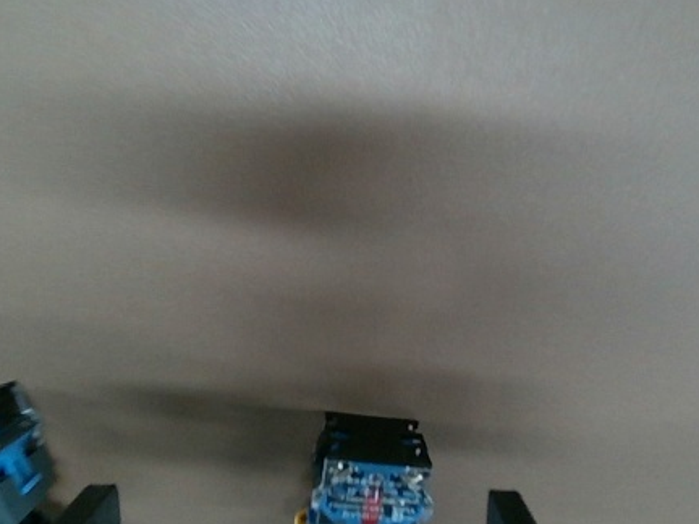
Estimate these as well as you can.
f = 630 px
> Camera-to-red button near [364, 510] range (inches)?
7.3 in.
> How far back from the lens is the point at [486, 151] (inches)?
7.3 in.
> Please report the distance between the lens and the point at [696, 372]. (in inches)
8.1 in.
> I'd like the distance from the camera to the point at [593, 73]. (in inches)
7.1 in.
> Which is the more faraway one, the point at [544, 500] or the point at [282, 144]?
The point at [544, 500].
> Estimate the camera's range to the point at [120, 240]. (in inches)
7.6 in.
> Tell me how far into the scene the point at [258, 266] sits, measured from the camera. (in inches)
7.7 in.
